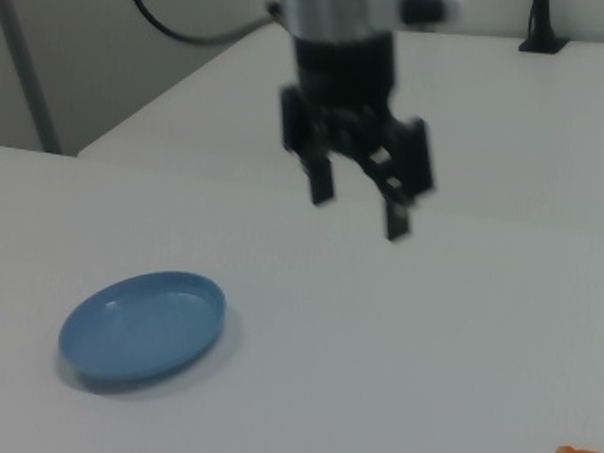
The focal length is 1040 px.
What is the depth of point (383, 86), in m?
0.755
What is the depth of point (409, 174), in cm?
75.6
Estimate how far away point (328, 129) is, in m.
0.795
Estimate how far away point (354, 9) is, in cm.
70.6
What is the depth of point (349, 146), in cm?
78.0
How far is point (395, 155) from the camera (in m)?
0.754
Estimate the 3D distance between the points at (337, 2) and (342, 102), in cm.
7.6
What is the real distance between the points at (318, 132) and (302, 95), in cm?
4.5
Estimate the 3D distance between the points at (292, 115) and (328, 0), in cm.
14.8
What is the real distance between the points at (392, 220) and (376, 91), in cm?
10.2
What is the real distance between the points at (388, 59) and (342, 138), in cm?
7.0
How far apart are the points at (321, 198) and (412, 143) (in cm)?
14.0
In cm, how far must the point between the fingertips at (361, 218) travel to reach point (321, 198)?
4.4
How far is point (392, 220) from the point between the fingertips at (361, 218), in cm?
5.4
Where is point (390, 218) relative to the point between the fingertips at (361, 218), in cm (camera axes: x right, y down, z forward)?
2.4, 0.2, -5.0
